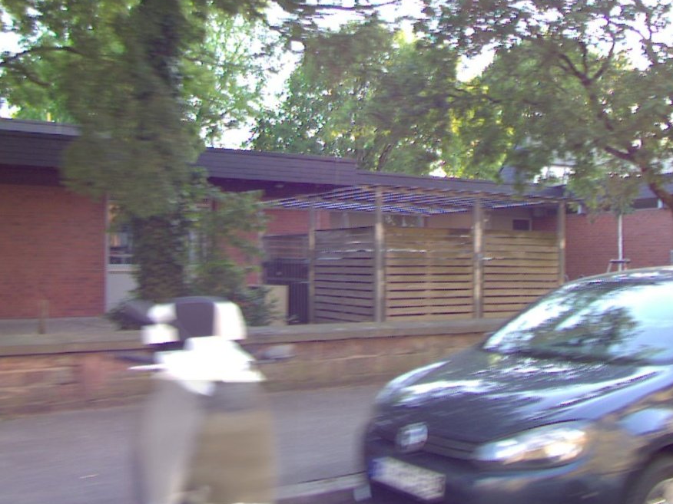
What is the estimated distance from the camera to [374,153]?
48272mm

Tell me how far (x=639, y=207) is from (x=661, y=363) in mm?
22375

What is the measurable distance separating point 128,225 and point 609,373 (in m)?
8.93

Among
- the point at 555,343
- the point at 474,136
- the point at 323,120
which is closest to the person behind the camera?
the point at 555,343

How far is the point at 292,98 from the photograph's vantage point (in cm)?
4750

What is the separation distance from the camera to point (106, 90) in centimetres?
840

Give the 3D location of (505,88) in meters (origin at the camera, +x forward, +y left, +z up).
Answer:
(12.28, -2.68, 2.52)

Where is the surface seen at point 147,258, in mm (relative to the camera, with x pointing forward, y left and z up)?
(10926, 2784, -83)

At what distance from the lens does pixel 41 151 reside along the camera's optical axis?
15.6m

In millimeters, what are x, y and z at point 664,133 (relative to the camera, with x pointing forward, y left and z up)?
(11379, -4755, 1671)

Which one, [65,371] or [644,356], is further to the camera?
[65,371]

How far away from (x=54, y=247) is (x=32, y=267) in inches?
24.9

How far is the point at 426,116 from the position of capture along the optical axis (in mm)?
13899

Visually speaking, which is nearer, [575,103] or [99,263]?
[575,103]

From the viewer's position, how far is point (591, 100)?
1099 cm

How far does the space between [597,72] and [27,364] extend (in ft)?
26.3

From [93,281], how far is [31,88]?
4589mm

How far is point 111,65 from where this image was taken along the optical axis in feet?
26.9

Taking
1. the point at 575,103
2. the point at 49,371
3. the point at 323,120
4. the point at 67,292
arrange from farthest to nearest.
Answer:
the point at 323,120, the point at 67,292, the point at 575,103, the point at 49,371

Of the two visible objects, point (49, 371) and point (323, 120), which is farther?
point (323, 120)

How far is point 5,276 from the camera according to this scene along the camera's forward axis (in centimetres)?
1601

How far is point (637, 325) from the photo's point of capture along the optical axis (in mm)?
5509

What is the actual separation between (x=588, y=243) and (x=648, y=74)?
1697cm
